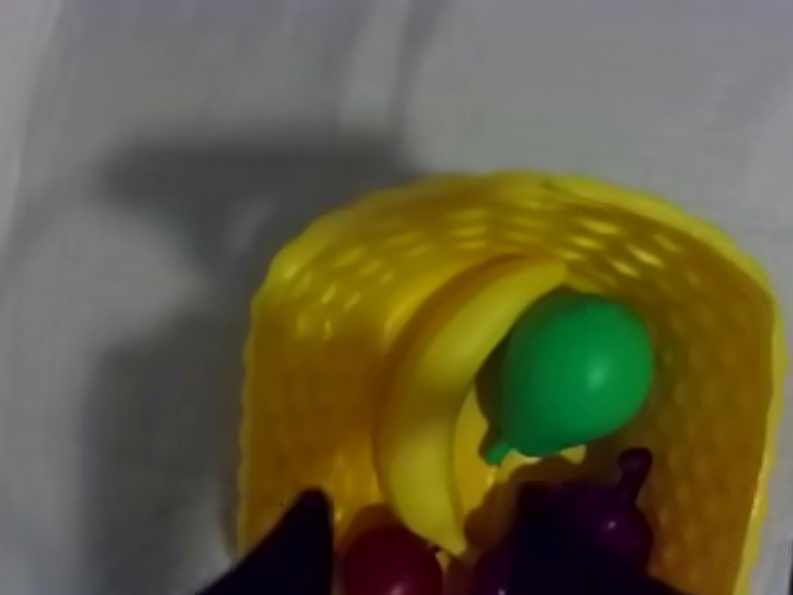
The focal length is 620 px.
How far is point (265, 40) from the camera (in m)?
0.306
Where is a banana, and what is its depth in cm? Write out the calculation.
Location: (474, 309)
Endpoints: (404, 523), (499, 259)
Size in the image = sqrt((499 - 404)^2 + (523 - 259)^2) = 281 px
Actual size ≈ 13.1 cm
Depth = focal length * actual size / size in the image = 620 * 13.1 / 281 = 28.9 cm
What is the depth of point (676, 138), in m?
0.293
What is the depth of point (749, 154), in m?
0.290
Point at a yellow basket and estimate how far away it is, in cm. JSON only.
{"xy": [385, 249], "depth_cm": 22.7}
